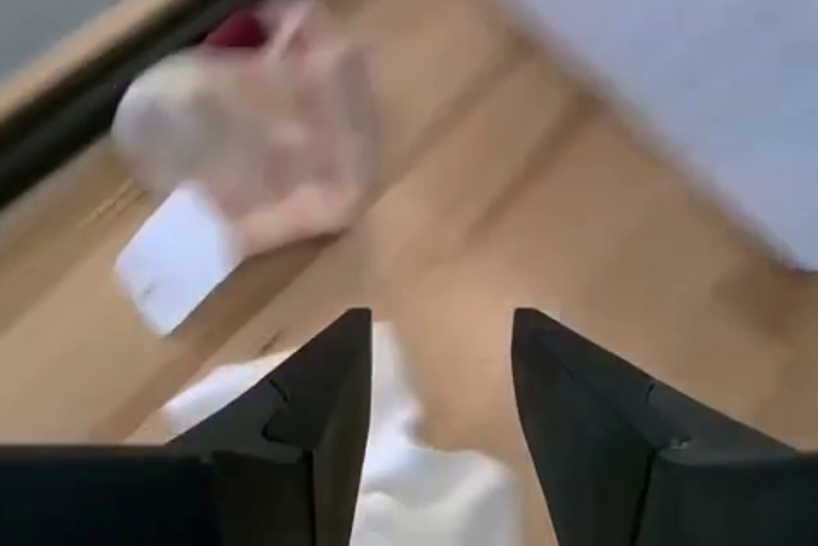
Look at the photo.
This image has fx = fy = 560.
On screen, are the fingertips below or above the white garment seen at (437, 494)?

above

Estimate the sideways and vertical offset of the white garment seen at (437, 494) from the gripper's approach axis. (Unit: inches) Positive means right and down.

[0.2, 3.8]

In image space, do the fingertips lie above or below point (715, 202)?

below

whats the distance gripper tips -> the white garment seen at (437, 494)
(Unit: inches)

4.5

